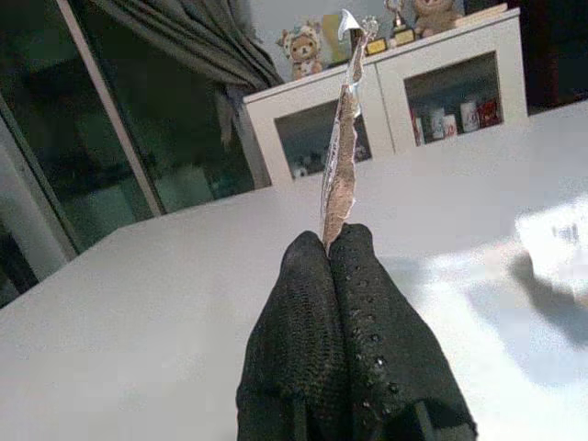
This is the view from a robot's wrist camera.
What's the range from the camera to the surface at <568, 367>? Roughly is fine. around 0.17 m
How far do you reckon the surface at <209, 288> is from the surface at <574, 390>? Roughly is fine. around 0.29 m
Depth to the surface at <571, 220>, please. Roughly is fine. around 0.28 m
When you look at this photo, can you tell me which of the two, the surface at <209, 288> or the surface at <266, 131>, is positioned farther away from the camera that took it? the surface at <266, 131>
